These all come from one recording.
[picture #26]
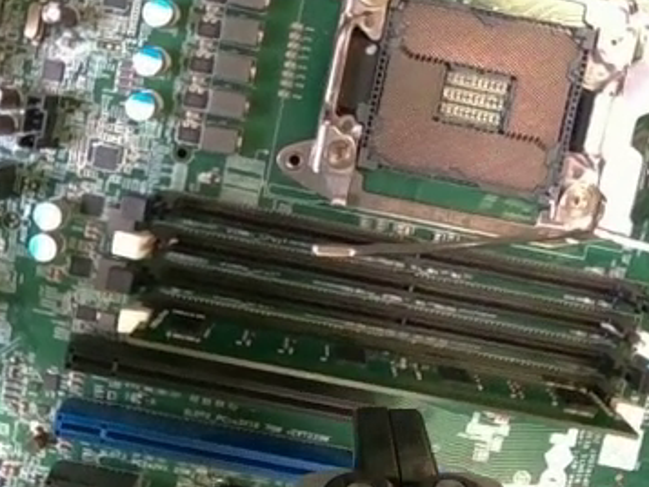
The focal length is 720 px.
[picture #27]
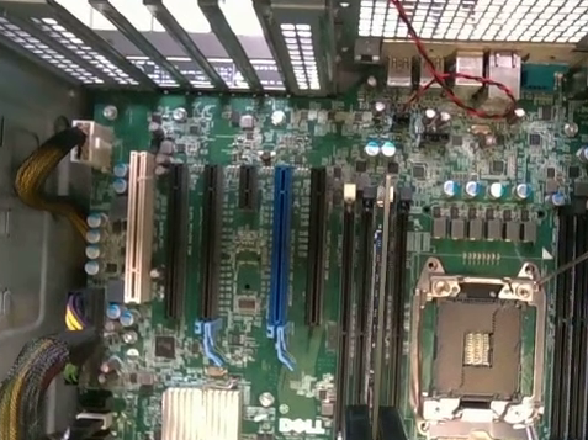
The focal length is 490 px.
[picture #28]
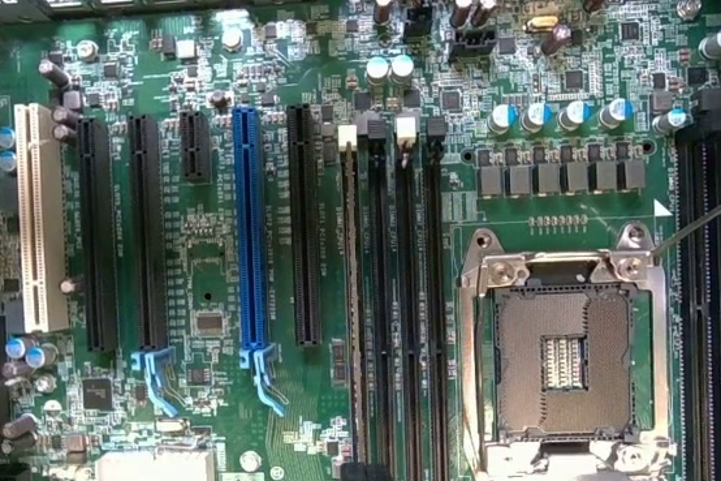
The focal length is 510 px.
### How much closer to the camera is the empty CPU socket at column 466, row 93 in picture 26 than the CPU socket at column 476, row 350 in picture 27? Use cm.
7.4 cm.

